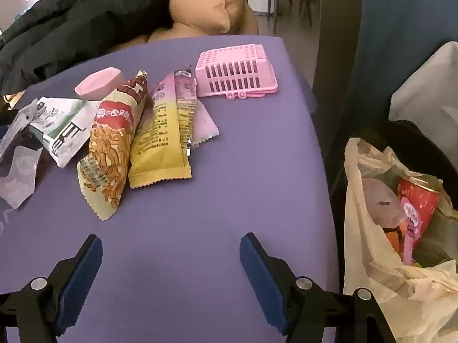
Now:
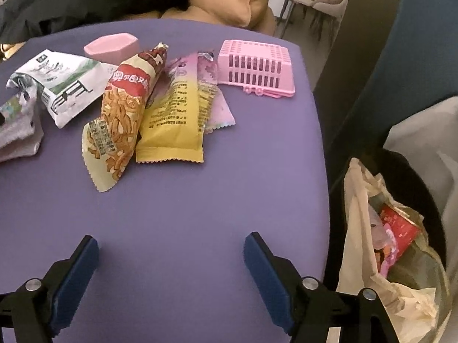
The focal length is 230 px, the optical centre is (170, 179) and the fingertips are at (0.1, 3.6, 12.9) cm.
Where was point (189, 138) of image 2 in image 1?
[174, 157]
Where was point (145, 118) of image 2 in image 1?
[133, 147]
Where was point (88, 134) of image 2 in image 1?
[81, 171]
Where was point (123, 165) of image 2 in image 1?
[119, 193]
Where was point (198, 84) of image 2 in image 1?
[177, 103]
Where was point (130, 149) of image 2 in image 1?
[122, 178]
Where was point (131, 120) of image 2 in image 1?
[117, 151]
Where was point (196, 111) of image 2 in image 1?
[177, 130]
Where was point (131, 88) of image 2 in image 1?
[114, 122]
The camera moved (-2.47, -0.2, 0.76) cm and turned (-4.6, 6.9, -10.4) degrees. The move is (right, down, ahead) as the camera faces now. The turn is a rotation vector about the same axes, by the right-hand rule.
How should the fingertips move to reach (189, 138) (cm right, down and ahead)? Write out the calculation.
Match in image 1: (174, 157)
Lens distortion: small
Without the rotation = (174, 157) rotated by (4.6, -6.9, 10.4) degrees = (152, 137)
Parallax in x = 152 - 189 = -37 px
Pixels from centre = 152 - 170 = -18 px
Depth = (focal length * move right - pixels from centre * move ahead) / parallax = (230 * (-2.47) - (-18) * 0.76) / (-37) = (-568.1 - (-13.68)) / (-37) = -554.42 / (-37) = 15.0 cm
Right of the camera = (x - centre x) * depth / focal length = (189 - 170) * 15.0 / 230 = 1.2 cm
Down from the camera = (y - centre y) * depth / focal length = (138 - 179) * 15.0 / 230 = -2.7 cm
Offset = (right, down, depth) - fingertips = (1.2, -2.7, 15.0) - (0.1, 3.6, 12.9) = (1.1, -6.3, 2.1) cm
Is that point where the fingertips would close? no
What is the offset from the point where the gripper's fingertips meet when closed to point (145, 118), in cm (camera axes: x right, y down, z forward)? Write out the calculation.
Match in image 1: (133, 147)
Lens distortion: small
Without the rotation = (133, 147) rotated by (4.6, -6.9, 10.4) degrees = (112, 118)
Parallax in x = 112 - 145 = -33 px
Pixels from centre = 112 - 170 = -58 px
Depth = (focal length * move right - pixels from centre * move ahead) / parallax = (230 * (-2.47) - (-58) * 0.76) / (-33) = (-568.1 - (-44.08)) / (-33) = -524.02 / (-33) = 15.9 cm
Right of the camera = (x - centre x) * depth / focal length = (145 - 170) * 15.9 / 230 = -1.7 cm
Down from the camera = (y - centre y) * depth / focal length = (118 - 179) * 15.9 / 230 = -4.2 cm
Offset = (right, down, depth) - fingertips = (-1.7, -4.2, 15.9) - (0.1, 3.6, 12.9) = (-1.8, -7.8, 3.0) cm
Is that point where the fingertips would close? no
